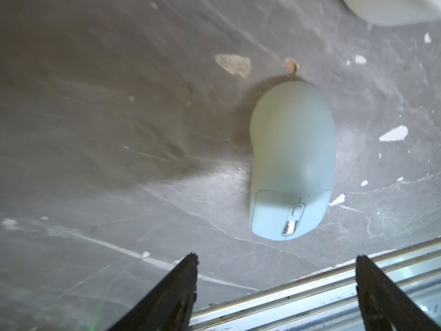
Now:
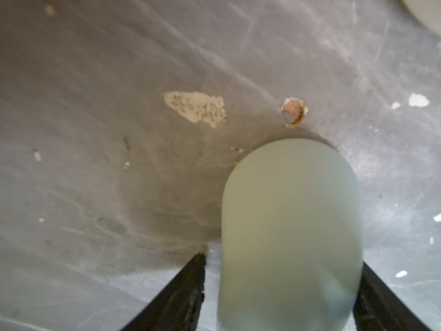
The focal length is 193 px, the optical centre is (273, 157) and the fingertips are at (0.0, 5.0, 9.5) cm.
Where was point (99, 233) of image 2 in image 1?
[164, 157]
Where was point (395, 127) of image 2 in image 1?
[349, 76]
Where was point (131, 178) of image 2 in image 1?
[190, 113]
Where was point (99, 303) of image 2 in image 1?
[157, 217]
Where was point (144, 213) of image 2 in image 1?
[196, 140]
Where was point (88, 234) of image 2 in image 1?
[156, 157]
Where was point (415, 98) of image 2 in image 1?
[358, 58]
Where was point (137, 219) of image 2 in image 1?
[191, 144]
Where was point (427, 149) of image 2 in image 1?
[369, 90]
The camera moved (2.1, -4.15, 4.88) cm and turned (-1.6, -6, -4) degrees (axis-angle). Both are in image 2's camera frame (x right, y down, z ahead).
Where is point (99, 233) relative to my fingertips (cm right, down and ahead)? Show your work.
In image 1: (164, 157)
Lens distortion: small
Corrected for the turn = (164, 157) rotated by (1.6, 6, 4) degrees = (190, 145)
Disparity in x = 190 - 99 = 91 px
Pixels from centre = 190 - 273 = -83 px
Depth = (focal length · move right - pixels from centre · move ahead) / disparity = (193 · 2.1 - (-83) · 4.88) / 91 = (405.3 - (-405.04)) / 91 = 810.34 / 91 = 8.9 cm
Right of the camera ≈ -8.0 cm
Down from the camera ≈ 3.3 cm
Offset = (right, down, depth) - fingertips = (-8.0, 3.3, 8.9) - (0.0, 5.0, 9.5) = (-8.0, -1.7, -0.6) cm
Is that point where the fingertips would close? no
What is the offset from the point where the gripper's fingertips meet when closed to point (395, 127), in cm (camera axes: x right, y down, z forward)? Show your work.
In image 1: (349, 76)
Lens distortion: small, but non-square pixels can throw off triangulation
Depth by eye ≈ 8.1 cm
Right of the camera = (x - centre x) · depth / focal length = (395 - 273) · 8.1 / 193 = 5.1 cm
Down from the camera = (y - centre y) · depth / focal length = (127 - 157) · 8.1 / 193 = -1.3 cm
Offset = (right, down, depth) - fingertips = (5.1, -1.3, 8.1) - (0.0, 5.0, 9.5) = (5.1, -6.3, -1.4) cm
Is that point where the fingertips would close? no
